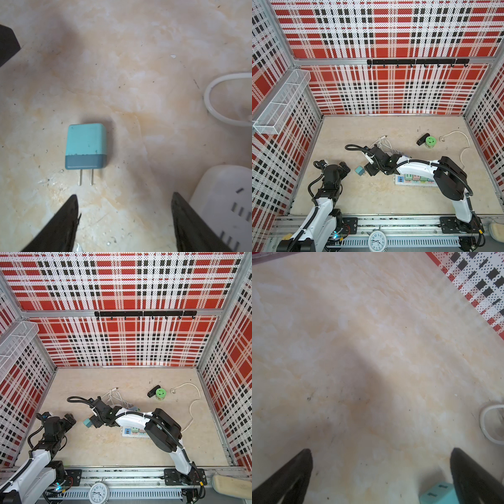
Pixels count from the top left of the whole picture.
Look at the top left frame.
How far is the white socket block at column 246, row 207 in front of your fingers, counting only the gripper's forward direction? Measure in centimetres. 1.5 cm ahead.
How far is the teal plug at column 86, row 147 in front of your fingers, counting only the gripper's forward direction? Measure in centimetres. 6.1 cm ahead.
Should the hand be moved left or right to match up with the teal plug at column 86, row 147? Confirmed: left.
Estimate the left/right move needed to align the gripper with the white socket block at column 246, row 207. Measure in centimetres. Best guess: 10.8 cm to the right.
